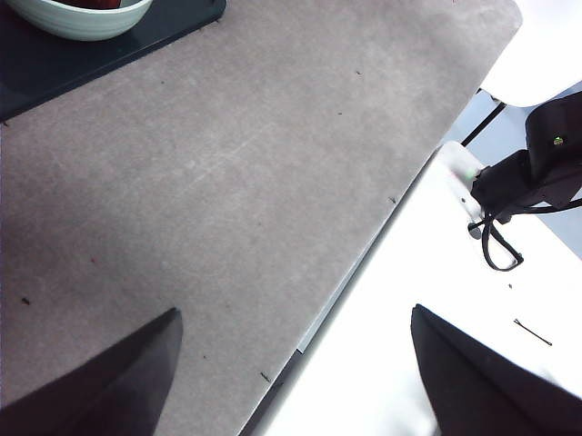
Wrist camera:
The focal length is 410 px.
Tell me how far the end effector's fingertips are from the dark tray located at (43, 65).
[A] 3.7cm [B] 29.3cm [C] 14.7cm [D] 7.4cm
B
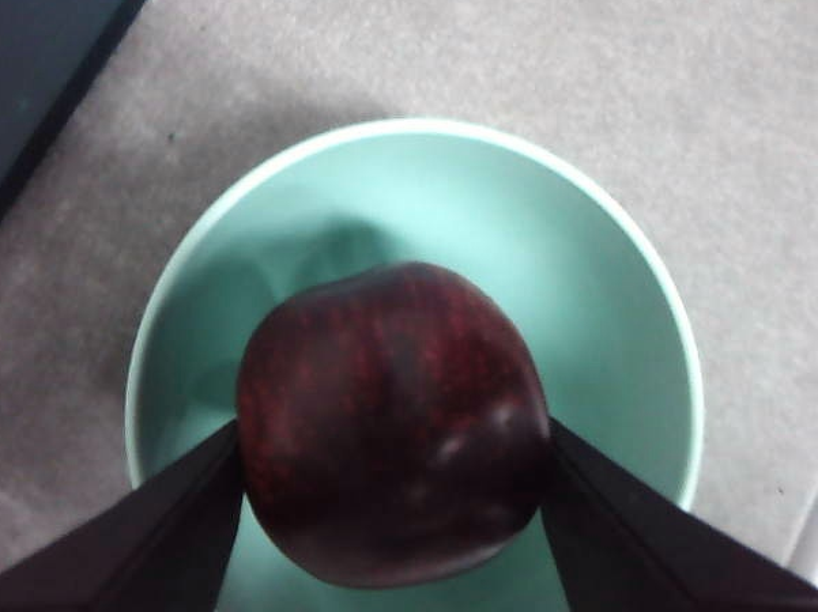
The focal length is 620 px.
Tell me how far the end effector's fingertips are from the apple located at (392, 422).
2.7cm
